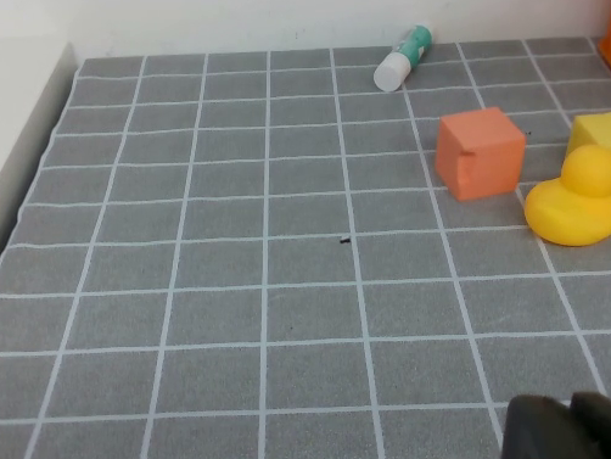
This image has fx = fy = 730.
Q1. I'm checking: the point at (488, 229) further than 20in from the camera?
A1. nope

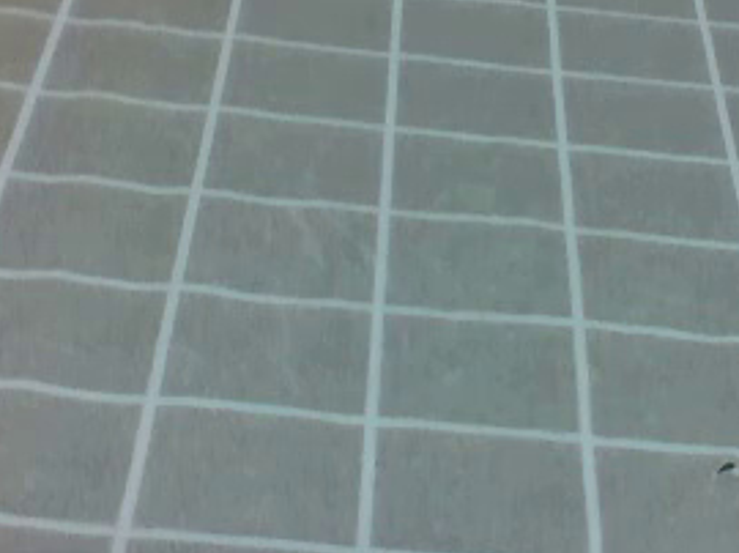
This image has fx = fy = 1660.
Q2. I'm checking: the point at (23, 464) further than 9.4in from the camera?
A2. yep

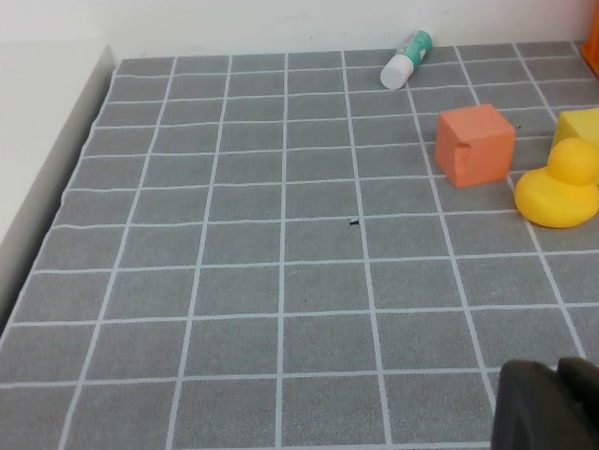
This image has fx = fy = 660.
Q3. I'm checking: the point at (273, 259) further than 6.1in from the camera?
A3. yep

